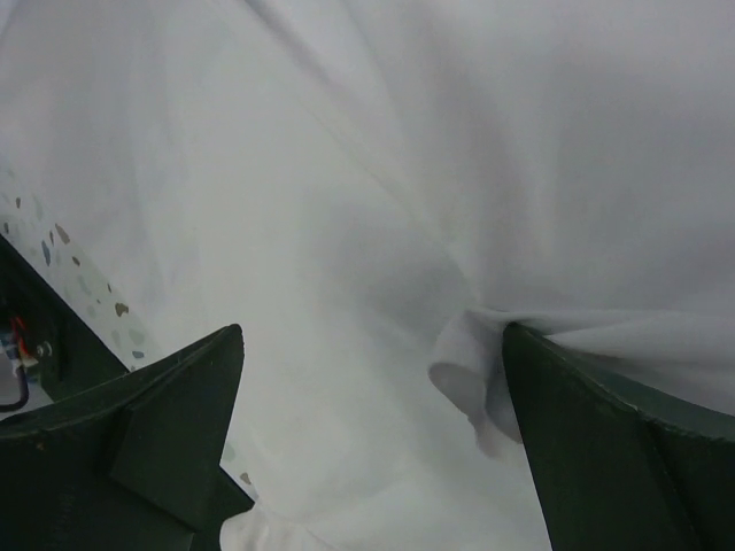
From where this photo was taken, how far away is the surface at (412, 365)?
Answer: approx. 18.0 centimetres
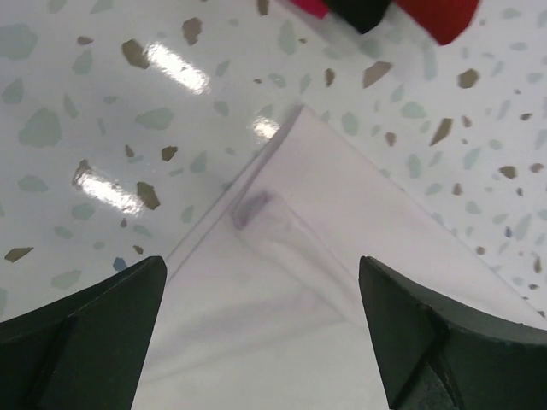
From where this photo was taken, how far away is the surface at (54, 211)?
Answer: approx. 22.1 centimetres
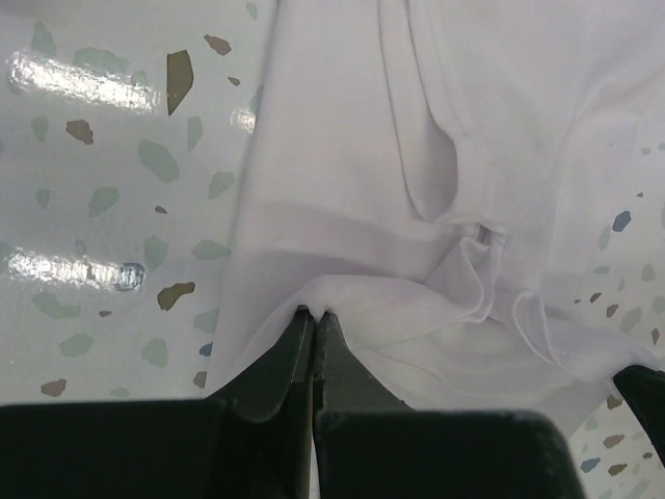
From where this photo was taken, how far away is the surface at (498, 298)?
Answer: approx. 21.5 centimetres
